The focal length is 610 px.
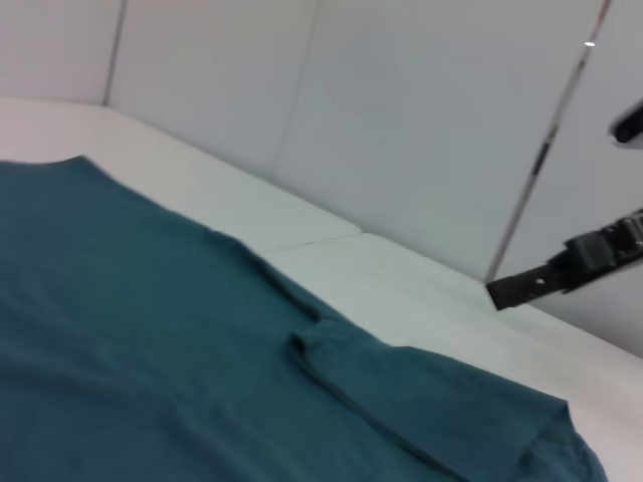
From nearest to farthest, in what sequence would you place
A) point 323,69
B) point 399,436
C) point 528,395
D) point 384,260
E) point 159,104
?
1. point 399,436
2. point 528,395
3. point 384,260
4. point 323,69
5. point 159,104

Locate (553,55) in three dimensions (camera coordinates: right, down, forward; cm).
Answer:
(28.8, -23.0, 74.8)

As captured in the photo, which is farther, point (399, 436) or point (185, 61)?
point (185, 61)

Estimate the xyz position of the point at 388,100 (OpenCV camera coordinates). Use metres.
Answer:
(0.103, -0.203, 0.863)

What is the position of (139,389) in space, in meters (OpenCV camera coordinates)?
(-0.105, 0.087, 0.370)

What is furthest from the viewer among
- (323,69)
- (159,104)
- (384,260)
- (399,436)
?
(159,104)

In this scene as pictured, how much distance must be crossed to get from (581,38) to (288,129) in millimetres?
424

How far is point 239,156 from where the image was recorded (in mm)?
1009

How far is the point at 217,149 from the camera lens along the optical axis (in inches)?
40.51

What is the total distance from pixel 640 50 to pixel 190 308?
58.3cm

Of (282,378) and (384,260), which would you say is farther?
(384,260)

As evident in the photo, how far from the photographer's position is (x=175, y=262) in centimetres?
56.4

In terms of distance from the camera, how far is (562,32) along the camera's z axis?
739 mm

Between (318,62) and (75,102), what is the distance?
1.488 feet

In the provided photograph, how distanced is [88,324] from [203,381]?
91 millimetres

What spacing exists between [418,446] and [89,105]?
0.912 meters

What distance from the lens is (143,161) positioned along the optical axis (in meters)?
0.868

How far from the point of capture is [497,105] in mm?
789

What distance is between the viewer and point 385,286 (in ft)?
2.263

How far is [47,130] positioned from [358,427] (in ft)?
2.199

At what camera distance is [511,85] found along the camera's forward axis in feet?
2.550

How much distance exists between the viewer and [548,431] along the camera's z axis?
463mm

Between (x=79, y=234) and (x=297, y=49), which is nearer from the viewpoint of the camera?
(x=79, y=234)
